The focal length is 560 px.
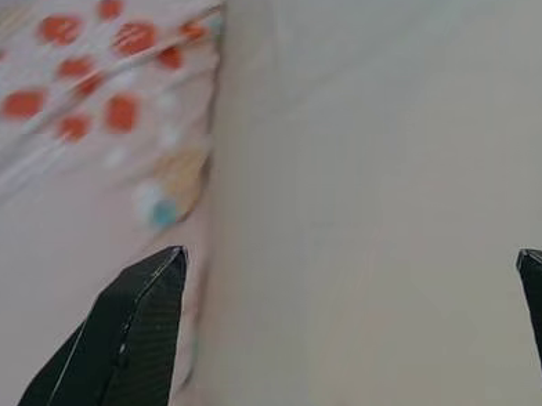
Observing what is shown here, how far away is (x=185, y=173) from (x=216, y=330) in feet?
0.399

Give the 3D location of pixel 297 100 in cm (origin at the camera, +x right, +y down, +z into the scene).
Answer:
(2.5, -9.4, 51.0)

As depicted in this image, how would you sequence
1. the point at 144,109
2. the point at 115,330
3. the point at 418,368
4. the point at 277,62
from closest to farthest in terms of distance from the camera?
1. the point at 115,330
2. the point at 418,368
3. the point at 144,109
4. the point at 277,62

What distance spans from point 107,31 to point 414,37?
0.267 metres

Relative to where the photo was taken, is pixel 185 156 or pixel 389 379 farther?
pixel 185 156

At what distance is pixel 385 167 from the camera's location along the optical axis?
432 mm

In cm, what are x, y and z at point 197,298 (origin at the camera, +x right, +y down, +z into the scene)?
(-5.4, 7.1, 42.2)

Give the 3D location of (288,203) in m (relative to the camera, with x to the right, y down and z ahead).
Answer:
(0.014, 0.000, 0.445)

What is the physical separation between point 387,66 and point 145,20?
212mm

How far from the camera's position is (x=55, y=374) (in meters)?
0.078

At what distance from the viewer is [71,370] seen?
0.078 metres

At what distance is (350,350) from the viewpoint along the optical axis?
36.0 centimetres

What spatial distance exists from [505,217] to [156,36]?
0.307 m

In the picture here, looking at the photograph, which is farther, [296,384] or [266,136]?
[266,136]

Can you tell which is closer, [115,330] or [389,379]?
[115,330]

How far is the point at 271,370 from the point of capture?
371 millimetres

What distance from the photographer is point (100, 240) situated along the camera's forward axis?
1.185 feet

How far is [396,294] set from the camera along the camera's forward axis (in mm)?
370

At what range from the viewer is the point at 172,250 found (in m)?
0.115

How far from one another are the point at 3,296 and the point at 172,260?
26.2 centimetres

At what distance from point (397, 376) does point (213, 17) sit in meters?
0.361

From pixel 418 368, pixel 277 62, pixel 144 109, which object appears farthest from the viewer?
pixel 277 62

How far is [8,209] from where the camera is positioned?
0.358 m
